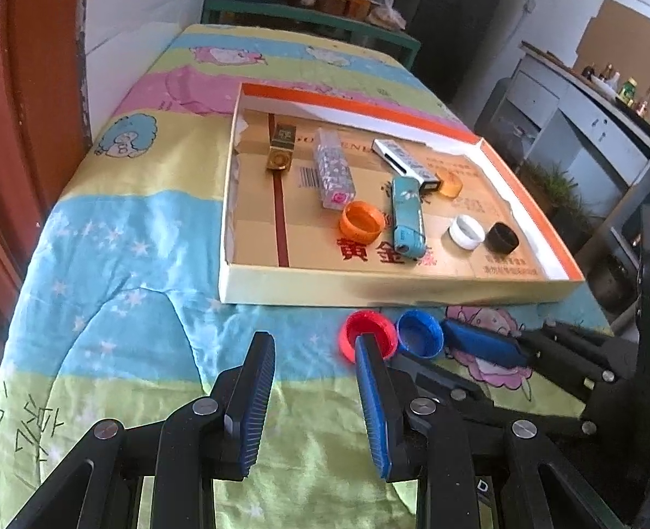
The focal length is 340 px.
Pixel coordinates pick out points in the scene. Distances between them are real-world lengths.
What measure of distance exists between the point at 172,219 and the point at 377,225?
13.9 centimetres

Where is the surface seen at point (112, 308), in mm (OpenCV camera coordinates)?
(-110, 23, 149)

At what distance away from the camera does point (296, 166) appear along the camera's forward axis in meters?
0.259

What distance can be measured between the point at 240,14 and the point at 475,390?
81.03 inches

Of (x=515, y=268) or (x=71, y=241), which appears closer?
(x=71, y=241)

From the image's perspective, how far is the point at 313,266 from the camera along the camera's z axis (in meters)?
0.204

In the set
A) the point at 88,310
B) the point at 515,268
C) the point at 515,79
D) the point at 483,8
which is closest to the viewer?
the point at 88,310

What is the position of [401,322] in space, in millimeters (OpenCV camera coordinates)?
(44, 34, 191)

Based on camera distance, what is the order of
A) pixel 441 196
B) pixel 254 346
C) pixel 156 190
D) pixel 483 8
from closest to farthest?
1. pixel 254 346
2. pixel 156 190
3. pixel 441 196
4. pixel 483 8

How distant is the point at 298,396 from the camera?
0.151m

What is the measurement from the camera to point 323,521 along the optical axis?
0.115 m

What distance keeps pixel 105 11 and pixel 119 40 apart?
5.7 cm

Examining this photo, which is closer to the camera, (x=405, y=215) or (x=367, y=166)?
(x=405, y=215)

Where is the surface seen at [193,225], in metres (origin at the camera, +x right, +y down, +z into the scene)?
(-0.081, -0.023, 0.195)

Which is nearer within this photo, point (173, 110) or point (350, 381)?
point (350, 381)

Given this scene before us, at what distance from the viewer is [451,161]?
14.30 inches

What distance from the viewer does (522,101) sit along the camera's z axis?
50.12 inches

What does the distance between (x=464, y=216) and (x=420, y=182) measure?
0.048 metres

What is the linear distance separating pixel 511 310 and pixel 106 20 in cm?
41.6

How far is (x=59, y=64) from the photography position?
0.471ft

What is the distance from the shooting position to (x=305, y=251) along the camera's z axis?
0.210 m

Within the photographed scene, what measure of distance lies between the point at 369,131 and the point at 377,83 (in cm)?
22.4

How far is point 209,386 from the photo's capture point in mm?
142
